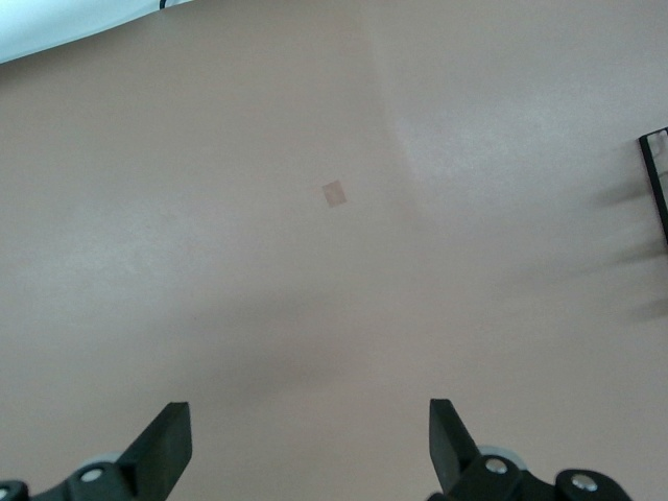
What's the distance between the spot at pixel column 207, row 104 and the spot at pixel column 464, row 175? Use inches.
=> 14 inches
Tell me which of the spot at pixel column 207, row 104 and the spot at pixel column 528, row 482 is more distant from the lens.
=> the spot at pixel column 207, row 104
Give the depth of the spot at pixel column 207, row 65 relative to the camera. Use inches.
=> 21 inches
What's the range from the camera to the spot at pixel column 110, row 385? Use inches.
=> 22 inches
